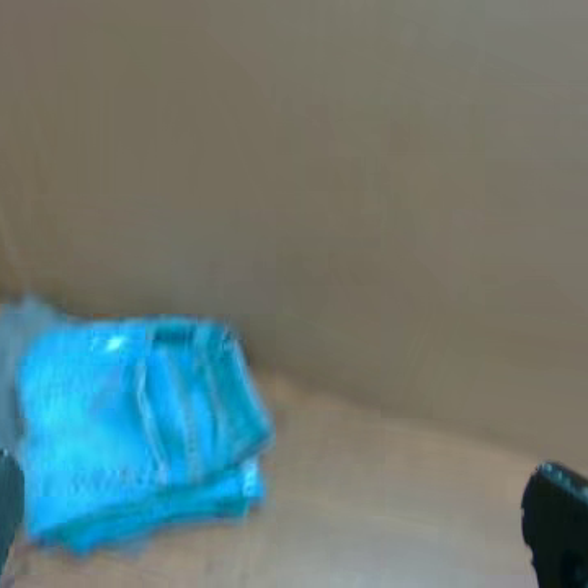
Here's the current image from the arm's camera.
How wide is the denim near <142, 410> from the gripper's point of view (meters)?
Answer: Somewhere near 0.233 m.
